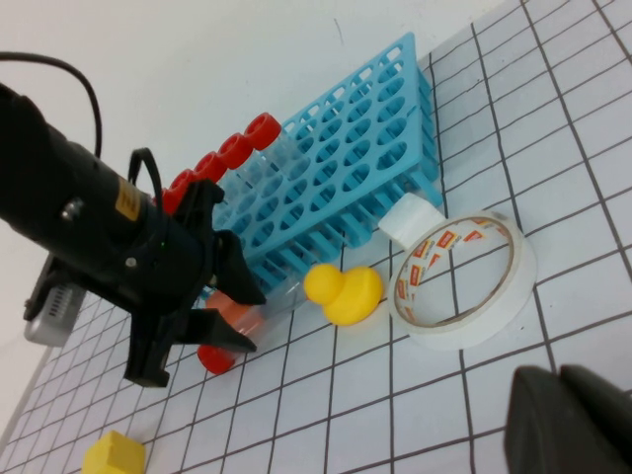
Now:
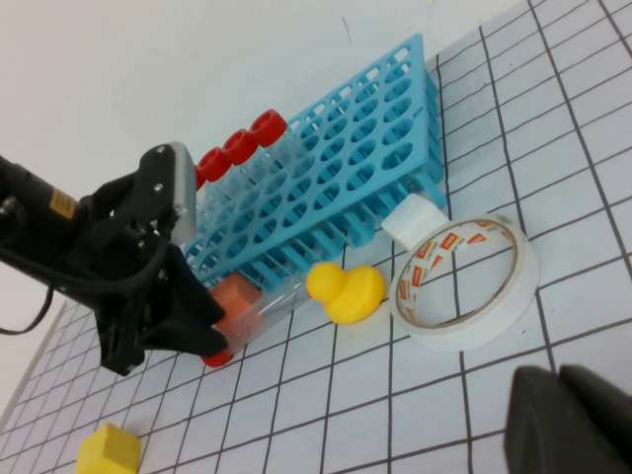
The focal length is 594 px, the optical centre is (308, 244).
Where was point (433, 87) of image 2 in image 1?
[426, 85]
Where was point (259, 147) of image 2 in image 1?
[254, 151]
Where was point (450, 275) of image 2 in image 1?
[448, 273]
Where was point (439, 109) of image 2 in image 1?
[433, 107]
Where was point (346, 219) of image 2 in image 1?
[343, 220]
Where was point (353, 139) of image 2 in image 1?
[347, 140]
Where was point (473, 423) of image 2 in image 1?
[474, 420]
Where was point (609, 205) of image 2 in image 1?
[604, 199]
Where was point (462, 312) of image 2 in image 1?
[461, 310]
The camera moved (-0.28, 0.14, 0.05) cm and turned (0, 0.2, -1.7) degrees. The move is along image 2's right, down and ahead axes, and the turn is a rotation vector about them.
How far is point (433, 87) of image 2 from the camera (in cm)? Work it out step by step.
In image 1: (426, 85)
Lens distortion: small
Corrected for the turn = (426, 85) rotated by (0, -0.2, 1.7) degrees = (429, 89)
Disparity in x = 429 − 433 = -4 px, too small to triangulate
Estimated depth ≈ 49.2 cm
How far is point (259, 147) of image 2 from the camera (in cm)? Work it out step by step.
In image 1: (254, 151)
Lens distortion: small
Corrected for the turn = (254, 151) rotated by (0, -0.2, 1.7) degrees = (255, 149)
Disparity in x = 255 − 259 = -4 px, too small to triangulate
Estimated depth ≈ 46.9 cm
